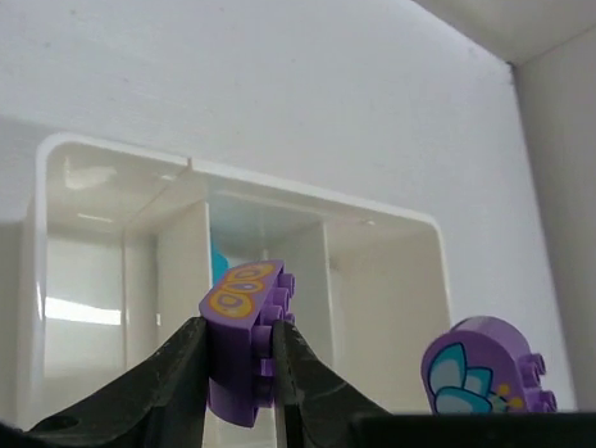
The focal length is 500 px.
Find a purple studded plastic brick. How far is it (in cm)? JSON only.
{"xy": [480, 367], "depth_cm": 20.2}
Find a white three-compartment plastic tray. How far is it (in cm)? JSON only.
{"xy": [124, 222], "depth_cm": 29.0}
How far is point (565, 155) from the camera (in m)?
0.704
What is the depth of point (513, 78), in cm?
73.1
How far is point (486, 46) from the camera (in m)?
0.694
